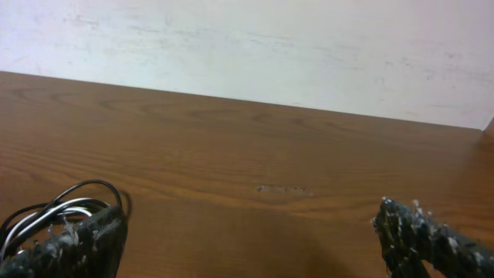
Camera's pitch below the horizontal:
32 deg
